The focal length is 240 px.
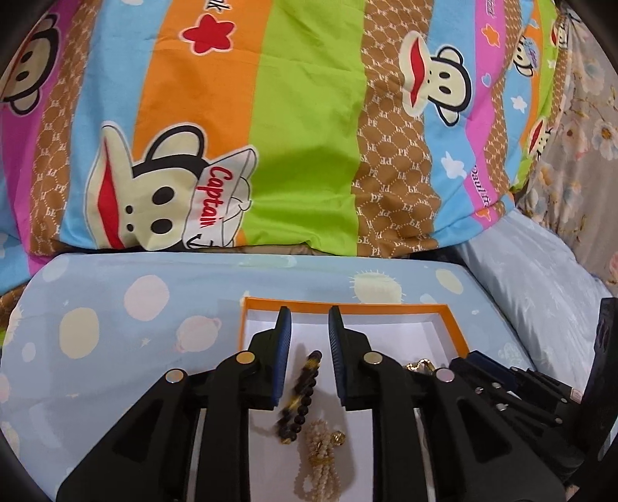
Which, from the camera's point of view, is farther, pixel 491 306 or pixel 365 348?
pixel 491 306

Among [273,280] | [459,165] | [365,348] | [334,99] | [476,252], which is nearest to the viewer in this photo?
[365,348]

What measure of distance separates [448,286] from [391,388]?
29.5 cm

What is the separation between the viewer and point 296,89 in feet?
0.80

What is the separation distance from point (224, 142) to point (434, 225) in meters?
0.32

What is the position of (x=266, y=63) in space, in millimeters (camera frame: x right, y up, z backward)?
(-52, 233, -225)

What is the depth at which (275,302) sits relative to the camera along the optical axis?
0.19 meters

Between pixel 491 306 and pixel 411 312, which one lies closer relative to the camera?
pixel 411 312

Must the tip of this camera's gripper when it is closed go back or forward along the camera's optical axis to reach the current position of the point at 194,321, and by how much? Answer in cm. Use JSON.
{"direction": "forward", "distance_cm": 4.8}

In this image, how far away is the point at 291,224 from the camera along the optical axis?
29.2 centimetres

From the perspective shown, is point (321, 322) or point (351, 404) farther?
point (321, 322)

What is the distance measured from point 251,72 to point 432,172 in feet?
1.02

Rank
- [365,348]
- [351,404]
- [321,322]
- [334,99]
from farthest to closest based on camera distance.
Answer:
1. [334,99]
2. [321,322]
3. [365,348]
4. [351,404]

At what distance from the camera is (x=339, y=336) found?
0.10 m

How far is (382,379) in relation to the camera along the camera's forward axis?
0.07 m

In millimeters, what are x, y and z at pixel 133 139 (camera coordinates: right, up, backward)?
(-183, 116, -177)

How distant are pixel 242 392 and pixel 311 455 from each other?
0.359 ft

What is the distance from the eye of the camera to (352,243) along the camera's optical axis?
0.31 meters

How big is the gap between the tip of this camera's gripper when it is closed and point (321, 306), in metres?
0.07

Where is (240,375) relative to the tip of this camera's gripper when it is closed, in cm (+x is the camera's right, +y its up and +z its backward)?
(-2.2, -0.7, 6.2)

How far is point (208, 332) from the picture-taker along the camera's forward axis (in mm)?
176

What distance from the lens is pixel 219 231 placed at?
0.25m

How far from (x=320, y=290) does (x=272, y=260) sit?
0.06 m

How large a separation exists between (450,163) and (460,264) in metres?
0.18

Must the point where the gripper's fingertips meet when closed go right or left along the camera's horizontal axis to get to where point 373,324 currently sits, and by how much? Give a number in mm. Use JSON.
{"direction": "right", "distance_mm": 64}

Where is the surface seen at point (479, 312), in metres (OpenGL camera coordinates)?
(0.244, -0.089, -0.270)

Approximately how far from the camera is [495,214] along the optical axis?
427 mm
